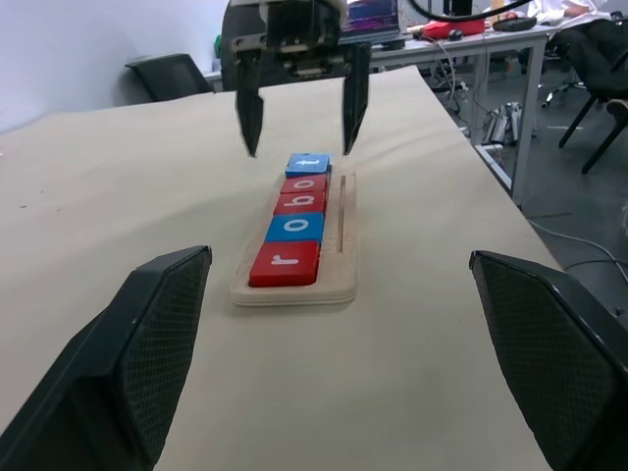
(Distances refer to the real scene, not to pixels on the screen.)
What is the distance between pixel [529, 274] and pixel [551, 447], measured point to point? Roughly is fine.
3 cm
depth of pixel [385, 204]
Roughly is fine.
26 cm
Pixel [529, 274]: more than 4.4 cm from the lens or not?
yes
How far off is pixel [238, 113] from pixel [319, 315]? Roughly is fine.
19 cm
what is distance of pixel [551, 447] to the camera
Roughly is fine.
7 cm
